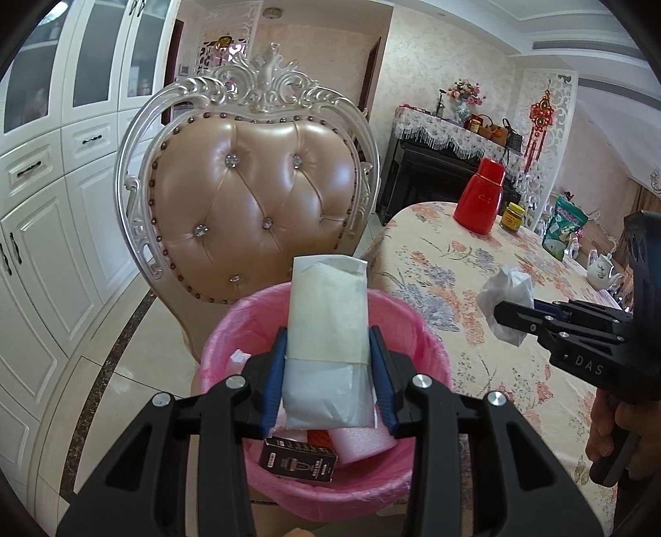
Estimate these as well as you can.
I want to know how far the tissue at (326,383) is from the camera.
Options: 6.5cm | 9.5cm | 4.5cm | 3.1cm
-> 9.5cm
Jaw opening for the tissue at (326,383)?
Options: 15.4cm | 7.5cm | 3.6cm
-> 3.6cm
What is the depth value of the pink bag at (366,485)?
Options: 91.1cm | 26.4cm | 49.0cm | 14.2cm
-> 14.2cm
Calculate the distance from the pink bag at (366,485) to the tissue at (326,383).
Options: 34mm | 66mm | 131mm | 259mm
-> 131mm
